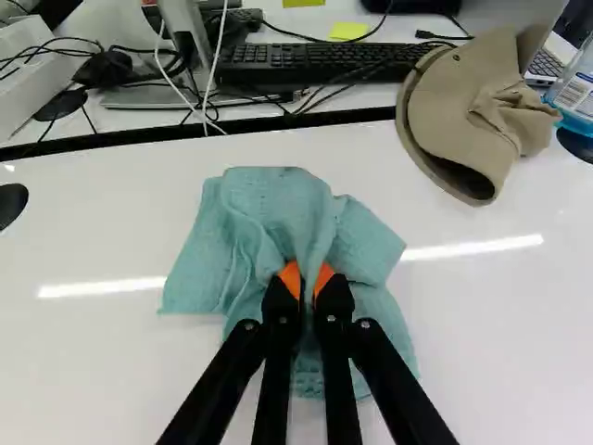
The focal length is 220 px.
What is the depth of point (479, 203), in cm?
25.8
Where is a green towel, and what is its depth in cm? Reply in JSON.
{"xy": [237, 246], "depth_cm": 18.6}
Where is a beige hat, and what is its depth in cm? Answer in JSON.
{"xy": [470, 116], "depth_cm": 30.4}
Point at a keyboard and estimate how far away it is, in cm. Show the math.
Location: (247, 64)
Endpoints: (217, 66), (415, 63)
Size in pixels = √((415 - 217)² + (66 - 63)²) = 198 px
Real size ≈ 32.3 cm
Depth = focal length · real size / size in pixels = 220 · 32.3 / 198 = 35.9 cm
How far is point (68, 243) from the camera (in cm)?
23.2
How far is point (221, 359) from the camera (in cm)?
10.4
